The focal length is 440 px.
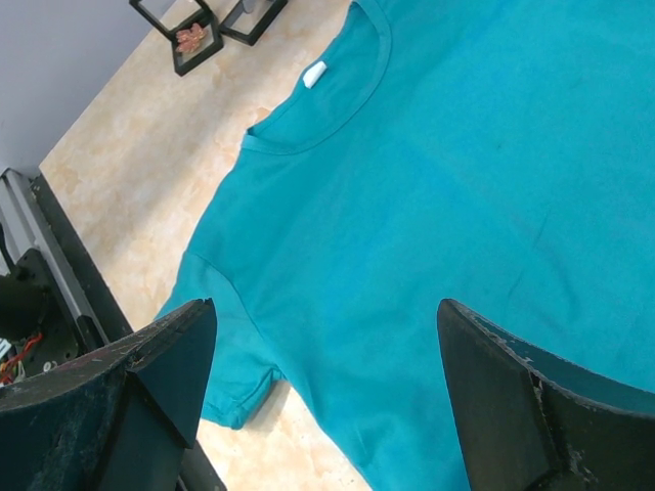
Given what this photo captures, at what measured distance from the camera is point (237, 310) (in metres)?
0.361

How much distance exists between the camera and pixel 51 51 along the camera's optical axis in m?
0.636

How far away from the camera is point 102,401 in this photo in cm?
7.7

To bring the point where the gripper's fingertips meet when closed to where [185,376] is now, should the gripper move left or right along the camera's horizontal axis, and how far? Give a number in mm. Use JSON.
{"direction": "left", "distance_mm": 37}

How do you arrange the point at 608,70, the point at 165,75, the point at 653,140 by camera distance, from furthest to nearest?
the point at 165,75
the point at 608,70
the point at 653,140

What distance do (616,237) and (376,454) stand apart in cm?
20.0

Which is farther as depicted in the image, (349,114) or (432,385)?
(349,114)

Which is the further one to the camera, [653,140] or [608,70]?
[608,70]

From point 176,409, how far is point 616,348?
242mm

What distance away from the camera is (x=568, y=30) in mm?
333

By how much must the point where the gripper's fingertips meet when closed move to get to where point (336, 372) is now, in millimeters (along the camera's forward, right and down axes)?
(161, 8, 68)

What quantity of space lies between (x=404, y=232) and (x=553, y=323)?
0.389 ft

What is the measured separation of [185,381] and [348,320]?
213mm

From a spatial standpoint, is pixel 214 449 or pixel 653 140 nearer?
pixel 653 140

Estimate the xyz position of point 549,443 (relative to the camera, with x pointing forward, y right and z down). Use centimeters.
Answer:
(7.3, 3.7, 3.3)

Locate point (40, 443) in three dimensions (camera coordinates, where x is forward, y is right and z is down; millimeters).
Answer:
(61, -39, 27)

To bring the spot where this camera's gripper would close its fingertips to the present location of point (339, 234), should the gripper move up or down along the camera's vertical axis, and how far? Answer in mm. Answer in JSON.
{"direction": "up", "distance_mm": 30}

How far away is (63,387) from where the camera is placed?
0.077 meters

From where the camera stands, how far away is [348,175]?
0.377 metres

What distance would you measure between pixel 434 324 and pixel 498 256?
0.207ft

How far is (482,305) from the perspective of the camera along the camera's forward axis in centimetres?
28.7

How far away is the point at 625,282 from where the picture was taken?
0.834ft

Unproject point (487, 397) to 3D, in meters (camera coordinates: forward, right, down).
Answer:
(0.102, 0.037, 0.035)

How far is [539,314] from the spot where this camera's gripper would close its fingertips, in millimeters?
180

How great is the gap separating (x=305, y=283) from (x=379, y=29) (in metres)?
0.254

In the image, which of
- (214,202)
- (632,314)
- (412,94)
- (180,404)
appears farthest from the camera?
(214,202)

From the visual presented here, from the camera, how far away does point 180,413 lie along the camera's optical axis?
11.6 centimetres
